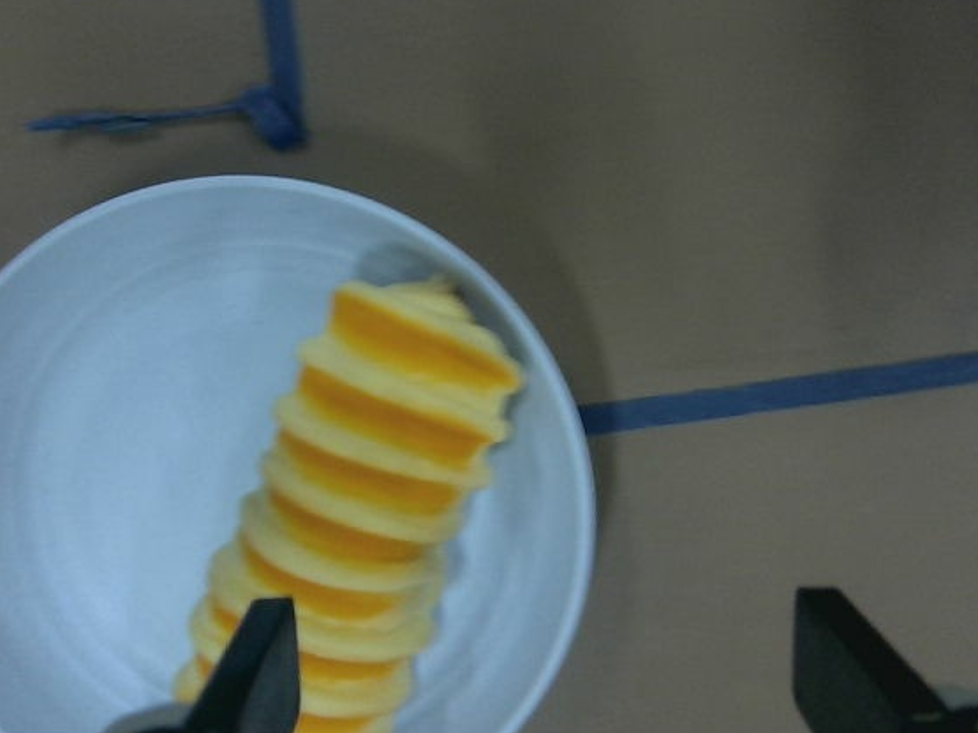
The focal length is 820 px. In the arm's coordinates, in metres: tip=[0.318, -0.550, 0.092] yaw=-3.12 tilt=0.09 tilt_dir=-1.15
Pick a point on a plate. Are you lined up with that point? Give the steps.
Plate: at (94, 429)
Where the gripper would land: (530, 497)
Gap right in the image ≈ -0.137 m
Gap up in the image ≈ 0.022 m
Image right, in the arm's axes = (cos(yaw), sin(yaw)) = (cos(-3.12), sin(-3.12)) = (-1.000, -0.022)
Image up, in the arm's axes = (-sin(yaw), cos(yaw)) = (0.022, -1.000)
Move = gap right × image right + gap up × image up = -0.137 × (-1.000, -0.022) + 0.022 × (0.022, -1.000) = (0.137, -0.019) m
Target = tip + move = (0.318, -0.550) + (0.137, -0.019) = (0.455, -0.569) m
Length of the move = √(0.137² + (-0.019)²) = 0.138 m
Lined up (within 0.02 m)? 0.138 ≥ 0.02, so no
